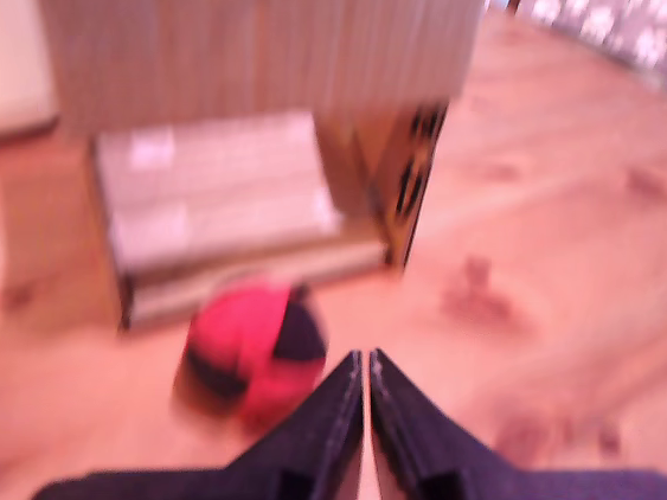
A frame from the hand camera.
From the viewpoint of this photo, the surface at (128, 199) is 26.4 cm away.
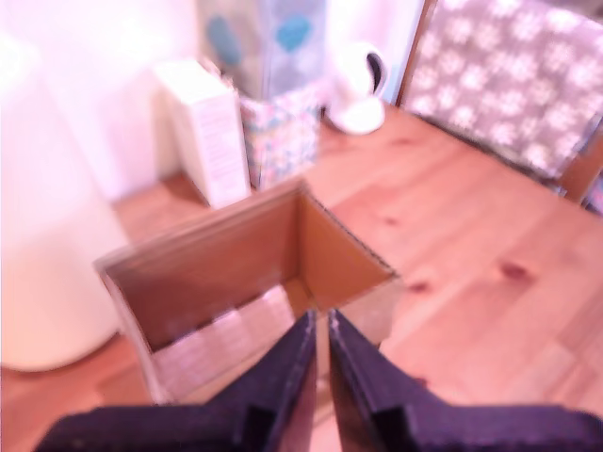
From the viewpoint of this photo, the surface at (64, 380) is 38.7 cm away.
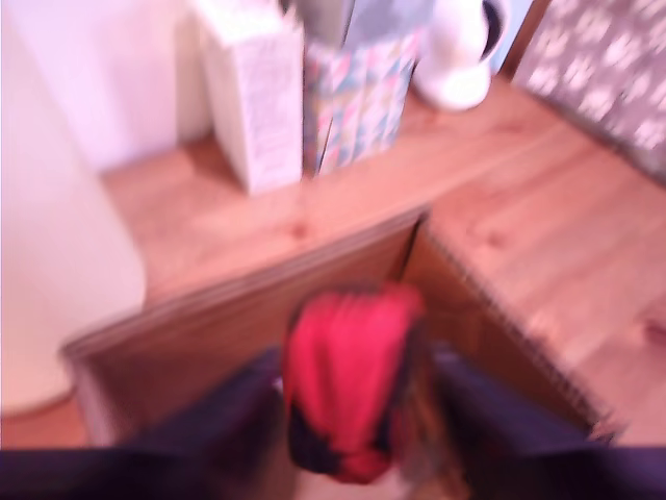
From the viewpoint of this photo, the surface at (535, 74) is 56.6 cm away.
